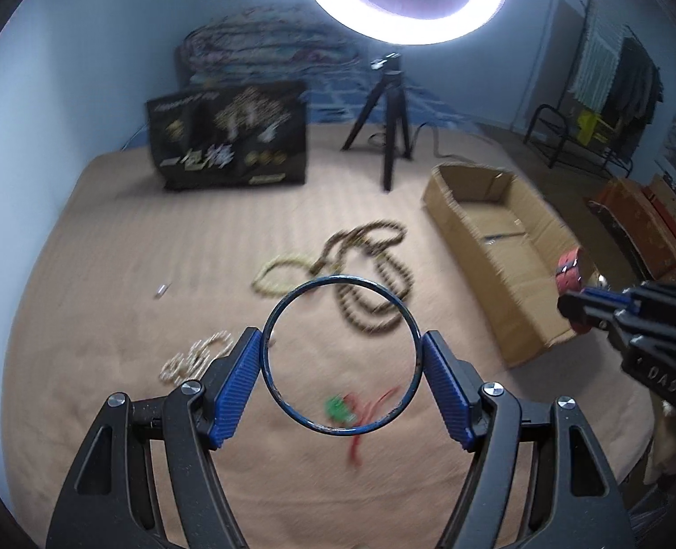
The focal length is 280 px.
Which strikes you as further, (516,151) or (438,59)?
(516,151)

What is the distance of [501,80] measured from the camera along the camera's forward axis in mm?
1291

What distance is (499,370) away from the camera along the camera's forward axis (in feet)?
0.742

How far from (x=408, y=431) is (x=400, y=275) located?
0.519 ft

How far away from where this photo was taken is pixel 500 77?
127.3cm

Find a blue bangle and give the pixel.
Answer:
(339, 355)

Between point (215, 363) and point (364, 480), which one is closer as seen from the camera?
point (215, 363)

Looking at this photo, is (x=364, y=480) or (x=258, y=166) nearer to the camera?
(x=364, y=480)

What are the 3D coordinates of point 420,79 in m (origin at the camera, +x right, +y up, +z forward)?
(0.505, 1.194, 1.321)

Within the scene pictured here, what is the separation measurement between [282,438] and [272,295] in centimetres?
13.4

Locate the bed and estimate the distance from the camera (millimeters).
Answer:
[114,258], 266 millimeters

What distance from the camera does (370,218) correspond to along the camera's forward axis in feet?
1.113

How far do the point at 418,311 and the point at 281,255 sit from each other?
6.07 inches

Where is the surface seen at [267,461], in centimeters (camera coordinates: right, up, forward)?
(-5.5, -14.6, 17.2)

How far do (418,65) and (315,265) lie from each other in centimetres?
164.9

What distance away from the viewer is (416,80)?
4.341ft

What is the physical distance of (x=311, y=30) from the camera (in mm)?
709

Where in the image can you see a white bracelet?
(195, 353)

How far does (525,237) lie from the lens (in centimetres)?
33.9

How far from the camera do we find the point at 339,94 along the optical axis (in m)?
0.693
